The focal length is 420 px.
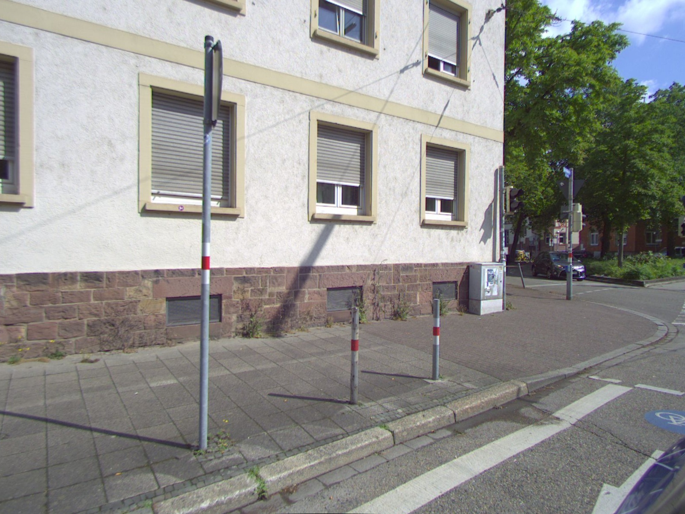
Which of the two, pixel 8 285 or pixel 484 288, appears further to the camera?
pixel 484 288

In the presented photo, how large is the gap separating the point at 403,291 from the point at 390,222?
1.33 metres

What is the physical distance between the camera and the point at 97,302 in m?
5.33

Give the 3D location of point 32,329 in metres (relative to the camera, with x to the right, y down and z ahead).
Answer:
(-3.68, 0.83, 4.92)

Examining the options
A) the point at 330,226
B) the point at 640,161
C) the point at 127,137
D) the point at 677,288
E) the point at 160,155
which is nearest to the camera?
the point at 127,137

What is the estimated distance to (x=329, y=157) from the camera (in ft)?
25.0

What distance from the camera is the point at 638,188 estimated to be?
2341cm

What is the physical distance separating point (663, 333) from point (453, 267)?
4052 mm

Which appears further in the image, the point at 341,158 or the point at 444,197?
the point at 444,197

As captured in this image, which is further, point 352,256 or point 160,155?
point 352,256

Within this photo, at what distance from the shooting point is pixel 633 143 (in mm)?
24100

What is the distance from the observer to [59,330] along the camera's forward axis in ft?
16.7

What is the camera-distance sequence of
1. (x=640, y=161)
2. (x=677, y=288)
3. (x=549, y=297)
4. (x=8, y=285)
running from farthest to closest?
(x=640, y=161) → (x=677, y=288) → (x=549, y=297) → (x=8, y=285)

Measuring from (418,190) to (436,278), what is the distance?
182cm

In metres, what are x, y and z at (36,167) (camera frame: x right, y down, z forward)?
(-3.67, -1.03, 4.96)

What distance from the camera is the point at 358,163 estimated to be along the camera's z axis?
801cm

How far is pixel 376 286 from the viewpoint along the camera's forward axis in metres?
8.04

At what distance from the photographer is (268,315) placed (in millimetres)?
6740

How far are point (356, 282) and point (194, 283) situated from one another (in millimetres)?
2941

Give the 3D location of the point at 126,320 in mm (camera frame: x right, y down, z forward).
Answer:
(-2824, 804, 5472)

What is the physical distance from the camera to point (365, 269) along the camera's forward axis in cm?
788

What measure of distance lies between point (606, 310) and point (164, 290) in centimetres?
1089

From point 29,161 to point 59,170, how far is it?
310 mm
